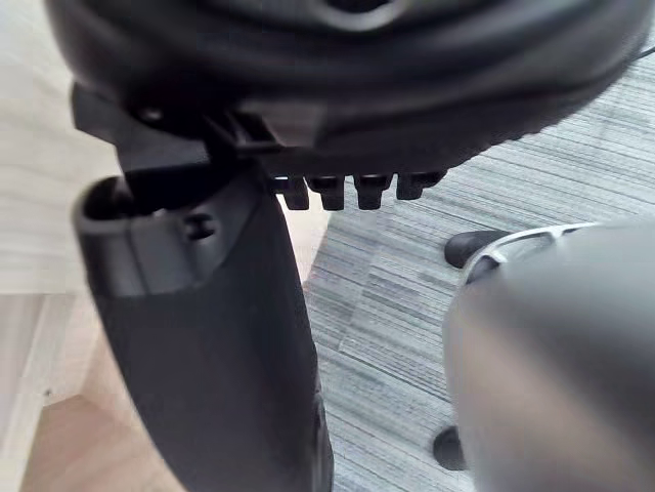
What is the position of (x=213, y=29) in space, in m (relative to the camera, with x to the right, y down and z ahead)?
(-0.016, -0.029, 0.041)

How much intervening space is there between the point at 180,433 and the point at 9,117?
0.135 metres

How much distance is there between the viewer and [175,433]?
2.59 inches

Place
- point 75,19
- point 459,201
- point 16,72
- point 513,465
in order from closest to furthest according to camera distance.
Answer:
point 75,19 → point 16,72 → point 513,465 → point 459,201

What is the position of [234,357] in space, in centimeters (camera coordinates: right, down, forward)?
(-1.9, 2.1, 6.1)

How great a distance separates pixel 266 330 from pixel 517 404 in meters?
0.143

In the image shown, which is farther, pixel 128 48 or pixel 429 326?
pixel 429 326

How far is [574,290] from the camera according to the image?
173mm

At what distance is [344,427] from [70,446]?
47.7 cm

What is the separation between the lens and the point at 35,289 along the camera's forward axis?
150 millimetres

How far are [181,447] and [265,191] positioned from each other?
59mm

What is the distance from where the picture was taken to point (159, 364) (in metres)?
0.057

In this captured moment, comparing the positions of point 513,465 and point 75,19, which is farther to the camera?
point 513,465

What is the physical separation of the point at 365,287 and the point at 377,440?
0.285 m

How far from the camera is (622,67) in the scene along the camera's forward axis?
0.052m

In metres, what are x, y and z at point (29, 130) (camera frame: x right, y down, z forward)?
(-0.122, -0.048, 0.121)

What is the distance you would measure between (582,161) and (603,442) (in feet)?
1.878

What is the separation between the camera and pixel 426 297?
1.873 feet

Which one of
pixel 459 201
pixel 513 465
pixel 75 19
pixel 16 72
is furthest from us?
pixel 459 201

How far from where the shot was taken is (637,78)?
514mm

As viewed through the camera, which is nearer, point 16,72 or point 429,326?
point 16,72

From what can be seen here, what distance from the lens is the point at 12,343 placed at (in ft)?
0.599

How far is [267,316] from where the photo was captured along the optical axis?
0.215 feet
